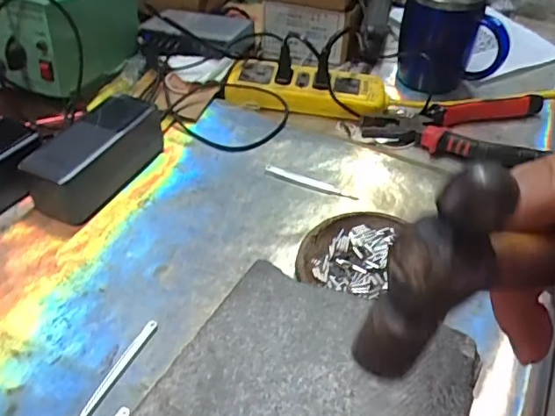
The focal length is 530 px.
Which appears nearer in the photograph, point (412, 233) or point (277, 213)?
point (412, 233)

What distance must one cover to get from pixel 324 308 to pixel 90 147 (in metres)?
0.249

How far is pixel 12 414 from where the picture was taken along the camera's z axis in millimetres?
332

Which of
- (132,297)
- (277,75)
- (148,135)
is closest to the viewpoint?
(132,297)

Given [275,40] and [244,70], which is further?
[275,40]

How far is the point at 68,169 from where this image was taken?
426 millimetres

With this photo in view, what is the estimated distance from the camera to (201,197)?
474mm

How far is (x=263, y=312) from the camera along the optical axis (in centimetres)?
32.5

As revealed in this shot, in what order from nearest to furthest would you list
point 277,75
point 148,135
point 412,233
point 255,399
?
point 412,233, point 255,399, point 148,135, point 277,75

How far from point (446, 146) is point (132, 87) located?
0.334 m

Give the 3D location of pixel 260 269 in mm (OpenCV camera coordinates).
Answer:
(-11, 41, 348)

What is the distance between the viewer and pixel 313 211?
465 millimetres

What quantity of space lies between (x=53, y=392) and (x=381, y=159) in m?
0.348

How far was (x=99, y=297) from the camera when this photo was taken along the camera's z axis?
1.310 feet

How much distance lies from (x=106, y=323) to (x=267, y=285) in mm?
129

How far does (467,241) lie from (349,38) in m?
0.511

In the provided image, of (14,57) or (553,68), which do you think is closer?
(14,57)

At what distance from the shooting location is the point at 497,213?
12.7cm

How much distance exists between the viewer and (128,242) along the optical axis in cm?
43.8

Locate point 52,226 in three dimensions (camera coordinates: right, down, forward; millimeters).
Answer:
(-196, 16, 462)

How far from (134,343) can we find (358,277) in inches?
6.75

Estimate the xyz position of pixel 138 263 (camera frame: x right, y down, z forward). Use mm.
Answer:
(-111, 44, 422)

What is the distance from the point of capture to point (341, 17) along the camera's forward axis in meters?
0.623
